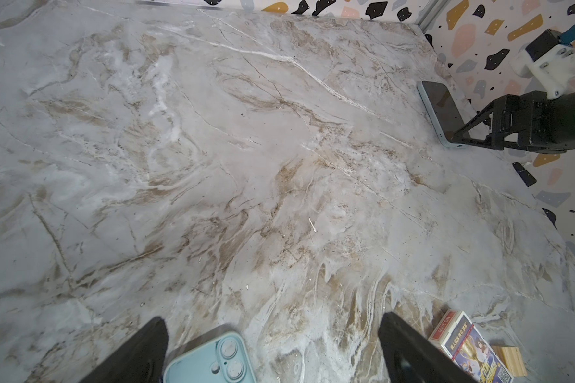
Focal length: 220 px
[request] Sorting detections by x descending, would the card box at <464, 347> come before or after an object sitting exactly at the image centre?
[reply] before
[request] If you stood beside the camera facing the same way as the lens, which side is the pale blue phone case at <197, 367> on, right or left?
[reply] left
